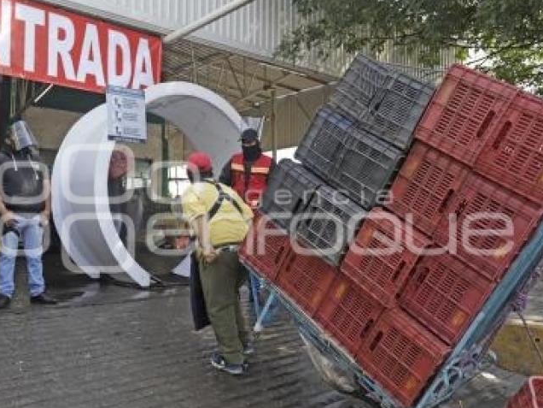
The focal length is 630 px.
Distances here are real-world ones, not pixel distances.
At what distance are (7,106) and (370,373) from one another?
37.1ft

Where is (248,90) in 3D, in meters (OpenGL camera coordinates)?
(-0.49, 2.46, -13.54)

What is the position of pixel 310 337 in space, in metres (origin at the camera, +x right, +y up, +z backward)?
(0.24, -0.83, -3.89)

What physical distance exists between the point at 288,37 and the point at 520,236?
28.8 feet

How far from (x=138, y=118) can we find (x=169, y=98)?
2.56ft

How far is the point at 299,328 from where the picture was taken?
13.2ft

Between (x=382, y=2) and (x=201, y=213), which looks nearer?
(x=201, y=213)

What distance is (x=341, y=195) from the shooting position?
3629 millimetres

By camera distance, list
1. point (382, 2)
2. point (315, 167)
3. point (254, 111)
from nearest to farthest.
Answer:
point (315, 167)
point (382, 2)
point (254, 111)

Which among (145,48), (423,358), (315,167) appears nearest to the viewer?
(423,358)

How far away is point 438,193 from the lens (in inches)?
129

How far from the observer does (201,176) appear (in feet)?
16.3

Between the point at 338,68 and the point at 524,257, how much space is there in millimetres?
10281

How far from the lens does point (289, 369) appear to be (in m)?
4.93

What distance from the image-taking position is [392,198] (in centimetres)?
342

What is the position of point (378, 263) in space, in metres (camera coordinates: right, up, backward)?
(0.57, -0.32, -3.40)

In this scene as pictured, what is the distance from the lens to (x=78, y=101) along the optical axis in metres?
13.8

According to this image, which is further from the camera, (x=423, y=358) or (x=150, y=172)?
(x=150, y=172)

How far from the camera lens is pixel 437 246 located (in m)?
3.25

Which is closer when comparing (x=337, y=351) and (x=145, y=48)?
(x=337, y=351)

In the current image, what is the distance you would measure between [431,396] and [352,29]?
6.87m

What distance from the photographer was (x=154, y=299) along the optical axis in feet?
23.9

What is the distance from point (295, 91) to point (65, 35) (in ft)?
23.6
